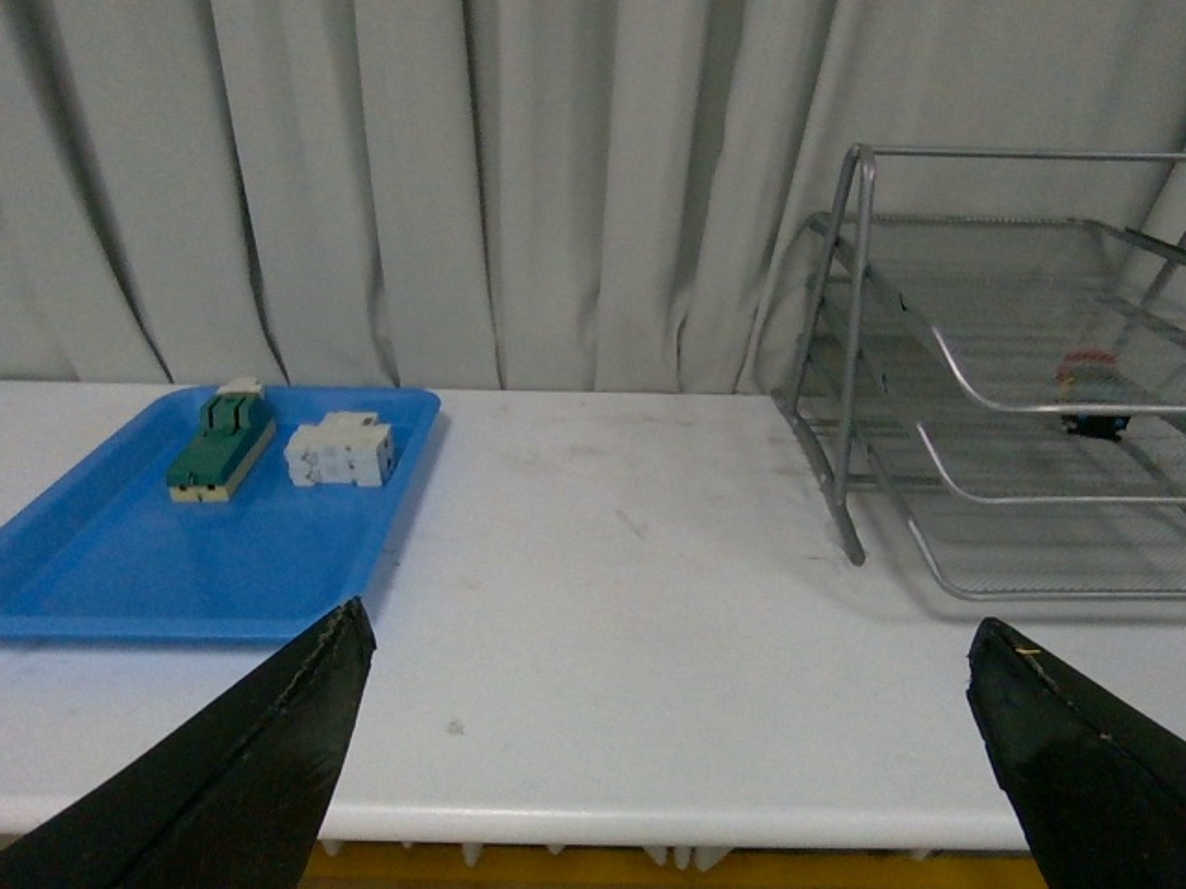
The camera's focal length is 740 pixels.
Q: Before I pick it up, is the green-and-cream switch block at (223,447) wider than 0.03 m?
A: yes
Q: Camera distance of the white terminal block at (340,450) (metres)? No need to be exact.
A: 0.59
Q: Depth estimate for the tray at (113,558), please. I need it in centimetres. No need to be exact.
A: 53
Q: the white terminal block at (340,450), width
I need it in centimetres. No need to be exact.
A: 8
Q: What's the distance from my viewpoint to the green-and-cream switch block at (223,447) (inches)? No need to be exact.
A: 24
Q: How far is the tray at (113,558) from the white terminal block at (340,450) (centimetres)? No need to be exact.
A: 17
